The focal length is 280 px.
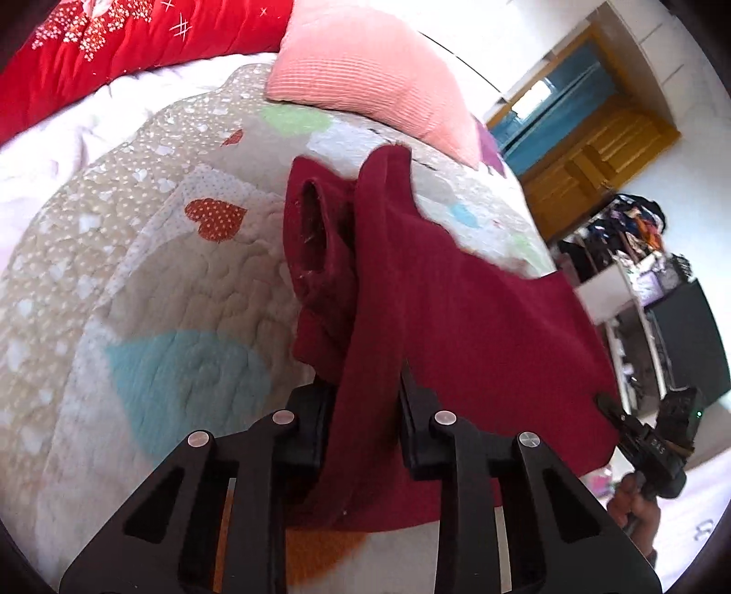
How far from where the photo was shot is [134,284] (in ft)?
0.41

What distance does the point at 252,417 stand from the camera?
130 mm

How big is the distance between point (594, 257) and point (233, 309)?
88.81 inches

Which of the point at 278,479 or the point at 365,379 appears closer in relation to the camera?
the point at 278,479

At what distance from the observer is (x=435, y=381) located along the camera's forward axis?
0.17 meters

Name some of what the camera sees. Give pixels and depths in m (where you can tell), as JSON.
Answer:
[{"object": "heart-patterned quilt", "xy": [160, 320], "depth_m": 0.126}, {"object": "dark red garment", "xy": [480, 329], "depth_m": 0.222}, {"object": "cluttered shelf", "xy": [630, 246]}, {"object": "red blanket", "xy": [114, 55]}, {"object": "pink pillow", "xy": [365, 77], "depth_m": 0.284}, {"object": "wooden door", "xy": [594, 151]}]

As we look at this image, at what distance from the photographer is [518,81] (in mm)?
1286

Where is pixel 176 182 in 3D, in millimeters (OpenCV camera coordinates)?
(-140, -88, 166)

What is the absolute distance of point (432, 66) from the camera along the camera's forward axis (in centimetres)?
32.5

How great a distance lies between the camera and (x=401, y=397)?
0.300ft

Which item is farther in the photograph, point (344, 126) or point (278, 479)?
point (344, 126)

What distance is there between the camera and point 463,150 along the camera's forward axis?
0.44m

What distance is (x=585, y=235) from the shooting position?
1.63 meters

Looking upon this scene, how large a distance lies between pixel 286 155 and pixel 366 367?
9.13 inches

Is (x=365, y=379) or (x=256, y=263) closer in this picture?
(x=365, y=379)

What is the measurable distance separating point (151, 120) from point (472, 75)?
1991 mm

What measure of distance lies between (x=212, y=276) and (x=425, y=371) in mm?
145

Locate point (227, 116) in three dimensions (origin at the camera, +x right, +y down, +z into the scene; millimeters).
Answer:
(-142, -194, 228)
